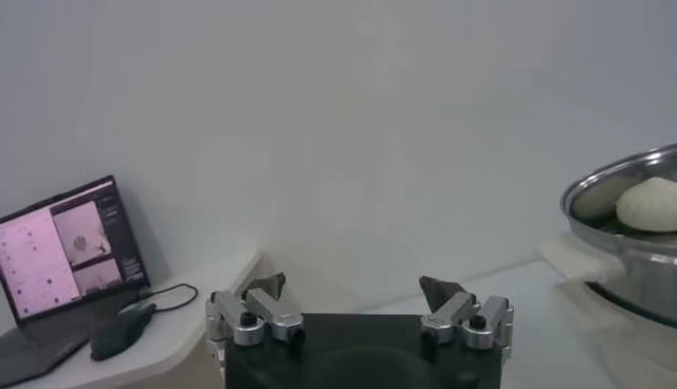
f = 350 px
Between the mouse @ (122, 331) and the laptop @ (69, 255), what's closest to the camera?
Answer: the mouse
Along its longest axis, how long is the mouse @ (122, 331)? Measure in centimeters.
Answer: 11.9 centimeters
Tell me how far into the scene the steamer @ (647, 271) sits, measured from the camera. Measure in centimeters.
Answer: 28.2 centimeters
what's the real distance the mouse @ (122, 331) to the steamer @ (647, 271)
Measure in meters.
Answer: 0.622 meters
